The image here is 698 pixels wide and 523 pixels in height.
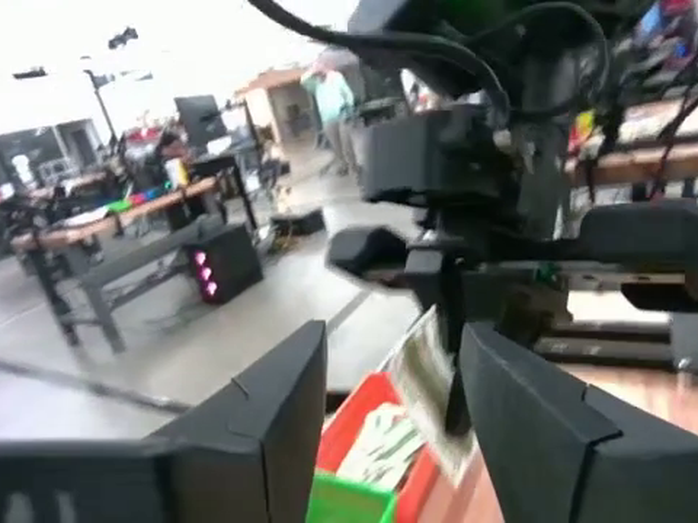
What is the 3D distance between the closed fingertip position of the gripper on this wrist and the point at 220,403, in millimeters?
52

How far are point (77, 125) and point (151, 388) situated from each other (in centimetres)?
376.7

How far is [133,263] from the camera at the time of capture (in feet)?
10.775

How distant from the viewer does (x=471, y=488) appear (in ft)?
1.363

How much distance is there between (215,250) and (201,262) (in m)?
0.134

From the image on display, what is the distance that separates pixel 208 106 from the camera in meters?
3.943

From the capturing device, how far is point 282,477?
0.062m

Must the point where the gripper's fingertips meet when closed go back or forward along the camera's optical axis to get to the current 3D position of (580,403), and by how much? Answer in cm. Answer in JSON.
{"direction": "back", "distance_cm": 4.3}

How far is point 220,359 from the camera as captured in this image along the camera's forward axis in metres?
2.688

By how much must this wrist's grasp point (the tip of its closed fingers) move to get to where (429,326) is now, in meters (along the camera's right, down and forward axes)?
(0.024, 0.010, 0.106)

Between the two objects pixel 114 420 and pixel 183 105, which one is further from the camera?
pixel 183 105

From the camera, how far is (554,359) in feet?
1.797

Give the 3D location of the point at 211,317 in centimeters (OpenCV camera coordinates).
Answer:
(-95.7, 39.1, 330.9)

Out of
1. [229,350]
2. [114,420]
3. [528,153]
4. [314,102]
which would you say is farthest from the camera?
[314,102]

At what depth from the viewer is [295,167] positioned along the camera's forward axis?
5.992 m

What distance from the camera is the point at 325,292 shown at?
3.201 m

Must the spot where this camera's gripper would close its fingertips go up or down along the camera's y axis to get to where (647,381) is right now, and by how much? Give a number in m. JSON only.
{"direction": "down", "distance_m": 0.106}

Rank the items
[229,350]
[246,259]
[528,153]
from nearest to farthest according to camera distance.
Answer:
1. [528,153]
2. [229,350]
3. [246,259]

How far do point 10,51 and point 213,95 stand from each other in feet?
8.201

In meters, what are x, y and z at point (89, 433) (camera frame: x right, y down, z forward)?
(-1.260, 0.837, 2.298)

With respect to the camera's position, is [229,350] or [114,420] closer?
[114,420]

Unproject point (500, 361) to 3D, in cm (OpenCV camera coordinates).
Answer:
(2.7, 1.8, 8.4)

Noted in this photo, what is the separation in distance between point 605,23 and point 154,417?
2476 millimetres

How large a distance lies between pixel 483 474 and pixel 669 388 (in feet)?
0.705

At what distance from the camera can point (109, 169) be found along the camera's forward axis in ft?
12.268

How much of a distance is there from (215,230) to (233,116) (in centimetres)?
124.3

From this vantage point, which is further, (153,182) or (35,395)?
(153,182)
